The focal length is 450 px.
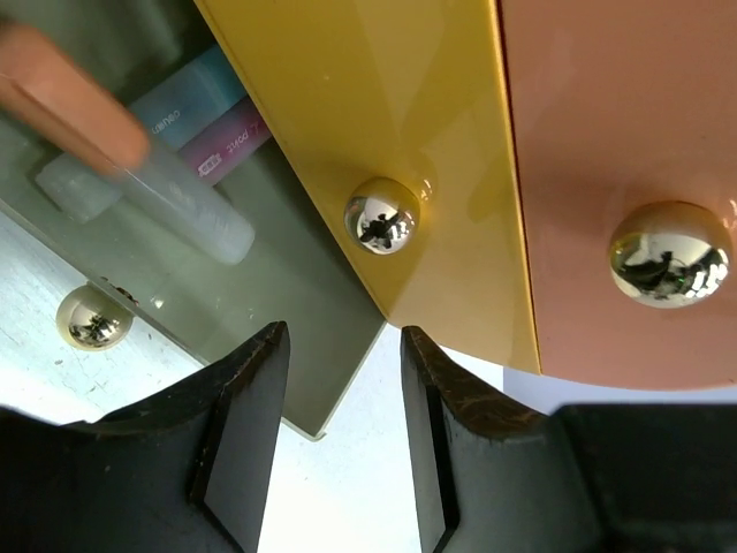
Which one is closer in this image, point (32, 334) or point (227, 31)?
point (227, 31)

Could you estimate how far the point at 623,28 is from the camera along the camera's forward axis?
7.1 cm

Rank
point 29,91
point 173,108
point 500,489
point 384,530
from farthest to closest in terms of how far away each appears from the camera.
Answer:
1. point 384,530
2. point 173,108
3. point 29,91
4. point 500,489

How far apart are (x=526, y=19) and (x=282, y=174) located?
0.581ft

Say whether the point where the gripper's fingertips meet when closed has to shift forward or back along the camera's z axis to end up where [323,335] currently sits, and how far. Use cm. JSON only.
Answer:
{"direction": "forward", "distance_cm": 8.3}

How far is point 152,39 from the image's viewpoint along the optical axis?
175 millimetres

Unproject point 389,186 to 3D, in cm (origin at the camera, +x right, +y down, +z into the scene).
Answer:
(0.9, -2.7, 13.0)

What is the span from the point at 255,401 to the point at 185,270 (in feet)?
0.408

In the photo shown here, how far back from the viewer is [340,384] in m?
0.223

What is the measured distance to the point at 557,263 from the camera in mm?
126

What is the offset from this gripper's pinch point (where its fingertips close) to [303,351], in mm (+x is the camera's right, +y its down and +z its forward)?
(-23, 19, 78)

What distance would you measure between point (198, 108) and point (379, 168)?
0.322 feet

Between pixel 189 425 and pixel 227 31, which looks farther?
pixel 227 31

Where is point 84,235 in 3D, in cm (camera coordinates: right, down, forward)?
(-11.7, -1.9, 19.0)

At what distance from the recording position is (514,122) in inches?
3.75

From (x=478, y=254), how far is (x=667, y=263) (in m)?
0.055

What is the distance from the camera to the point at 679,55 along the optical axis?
0.071m

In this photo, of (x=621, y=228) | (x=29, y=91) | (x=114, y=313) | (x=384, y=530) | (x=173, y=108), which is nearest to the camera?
(x=621, y=228)

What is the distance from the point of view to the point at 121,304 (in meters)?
0.148

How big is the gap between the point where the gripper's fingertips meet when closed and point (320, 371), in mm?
82

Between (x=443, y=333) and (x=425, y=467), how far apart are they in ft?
0.389

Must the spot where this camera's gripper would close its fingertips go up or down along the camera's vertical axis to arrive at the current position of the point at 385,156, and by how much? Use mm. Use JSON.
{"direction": "up", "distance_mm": 51}

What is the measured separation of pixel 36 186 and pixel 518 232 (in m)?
0.176

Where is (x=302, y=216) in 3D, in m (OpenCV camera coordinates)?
(-0.031, -0.035, 0.246)

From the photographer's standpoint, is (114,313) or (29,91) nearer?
(29,91)

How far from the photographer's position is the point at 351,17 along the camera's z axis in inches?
3.65

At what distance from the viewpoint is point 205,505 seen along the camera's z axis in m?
0.076
